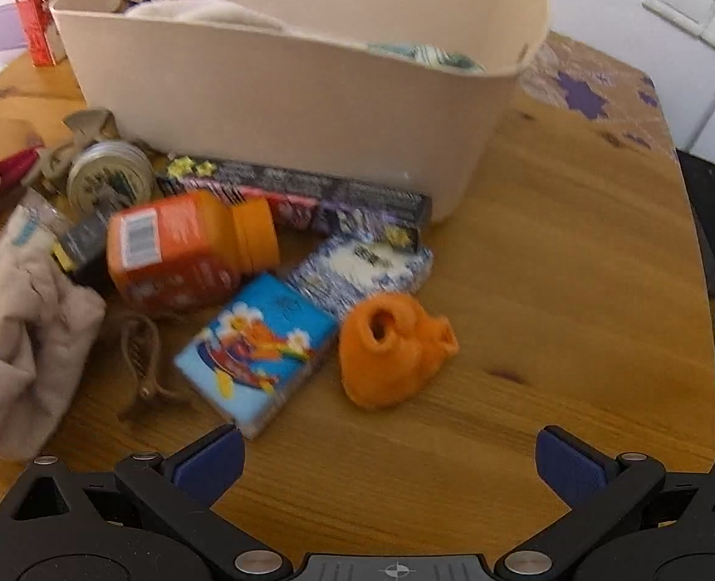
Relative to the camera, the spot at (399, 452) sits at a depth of 7.2 inches.
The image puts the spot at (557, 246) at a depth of 10.1 inches.
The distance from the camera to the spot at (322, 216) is 8.1 inches.
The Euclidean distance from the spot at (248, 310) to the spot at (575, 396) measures 6.3 inches.
